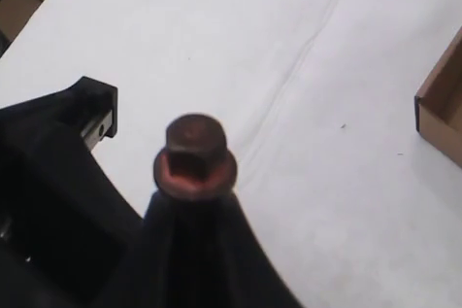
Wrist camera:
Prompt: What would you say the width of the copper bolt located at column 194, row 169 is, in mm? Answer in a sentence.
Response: In reality, the copper bolt located at column 194, row 169 is 16mm wide.

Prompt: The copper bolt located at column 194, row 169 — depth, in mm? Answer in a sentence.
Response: The z-distance from the camera to the copper bolt located at column 194, row 169 is 91mm.

